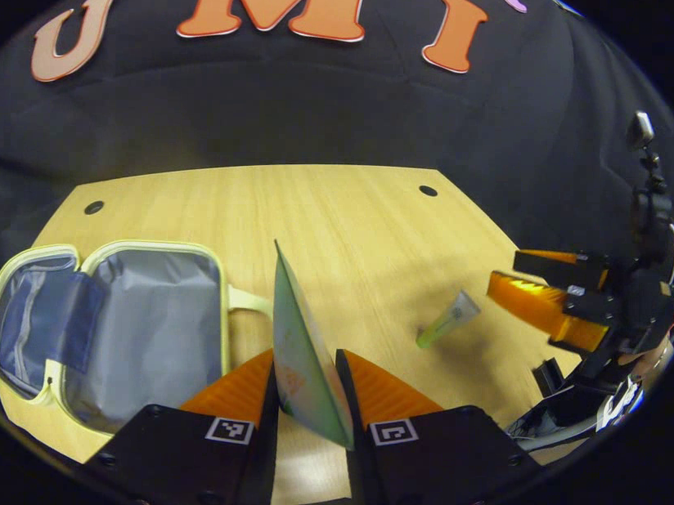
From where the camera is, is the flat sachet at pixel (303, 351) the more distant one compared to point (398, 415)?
yes

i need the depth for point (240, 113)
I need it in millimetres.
That's 484 mm.

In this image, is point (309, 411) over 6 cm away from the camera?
yes

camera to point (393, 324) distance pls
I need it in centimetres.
Point (393, 324) sits about 36.9 cm away.

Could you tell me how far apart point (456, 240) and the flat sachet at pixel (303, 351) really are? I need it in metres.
~0.546 m

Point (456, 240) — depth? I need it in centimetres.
Somewhere near 55.7 cm.

